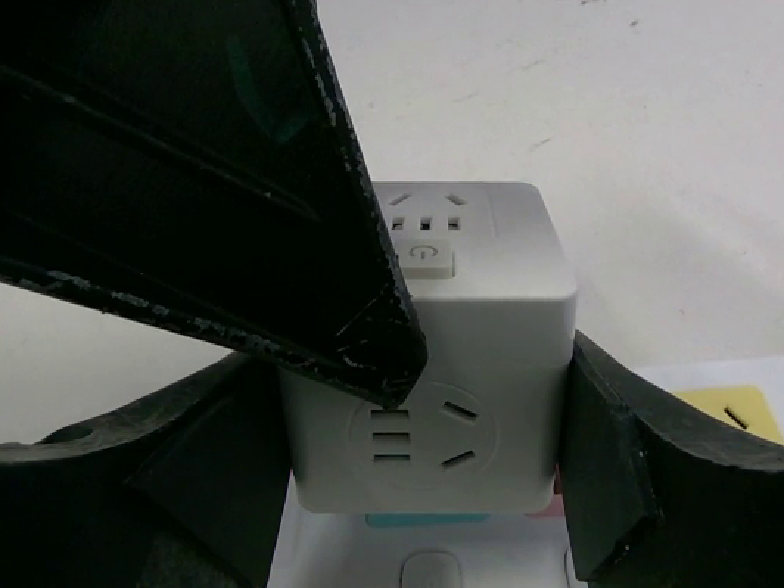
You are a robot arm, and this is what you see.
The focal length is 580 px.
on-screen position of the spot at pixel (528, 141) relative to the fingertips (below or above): above
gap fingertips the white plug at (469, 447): 3.9 centimeters
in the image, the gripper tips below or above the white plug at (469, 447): above
